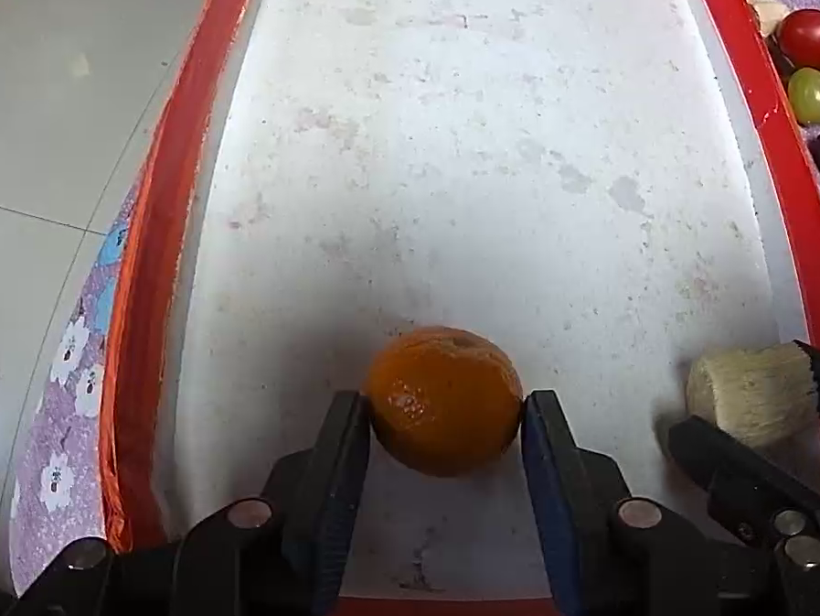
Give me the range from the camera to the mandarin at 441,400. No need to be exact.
4 inches

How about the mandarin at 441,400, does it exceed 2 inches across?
no

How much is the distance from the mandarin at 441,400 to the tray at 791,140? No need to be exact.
7 inches

